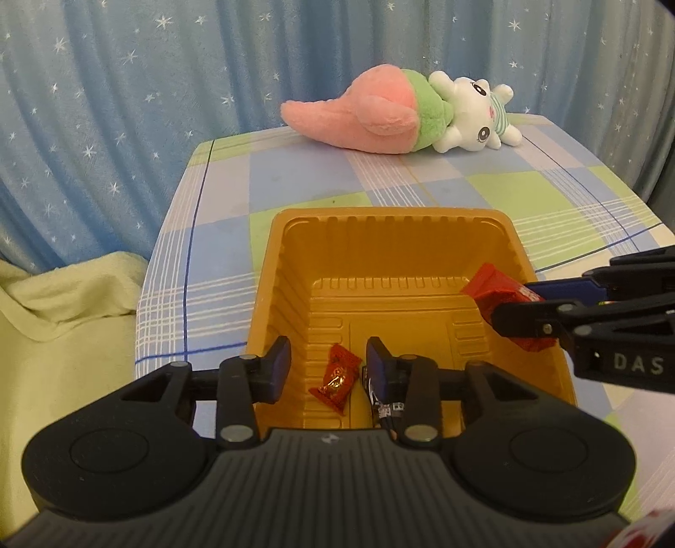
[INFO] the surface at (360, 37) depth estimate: 51.0 cm
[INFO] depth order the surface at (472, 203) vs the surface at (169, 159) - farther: the surface at (169, 159)
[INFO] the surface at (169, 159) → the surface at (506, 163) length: 66.8 cm
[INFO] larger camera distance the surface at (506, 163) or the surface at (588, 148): the surface at (588, 148)
